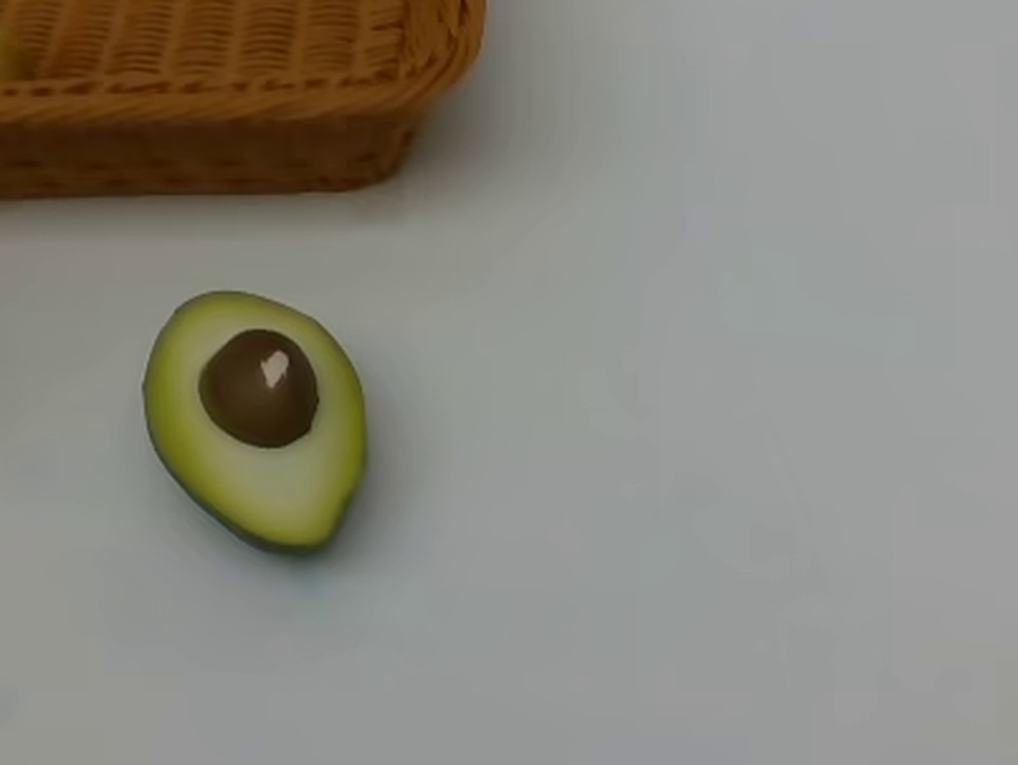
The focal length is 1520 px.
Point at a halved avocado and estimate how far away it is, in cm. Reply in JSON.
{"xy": [257, 404], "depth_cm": 44.1}
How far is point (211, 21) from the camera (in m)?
0.65
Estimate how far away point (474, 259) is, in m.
0.54
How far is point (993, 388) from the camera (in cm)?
48.2
